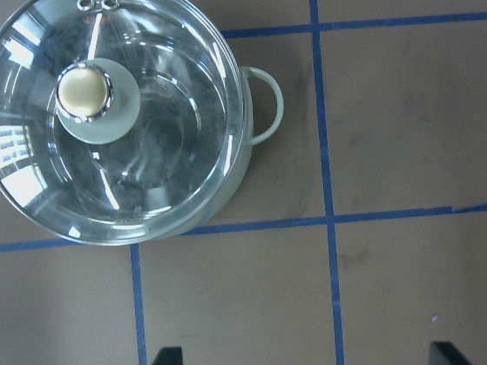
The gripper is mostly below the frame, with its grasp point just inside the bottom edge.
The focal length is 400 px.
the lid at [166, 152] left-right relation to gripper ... left
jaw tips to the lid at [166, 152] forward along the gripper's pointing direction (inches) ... 11.7
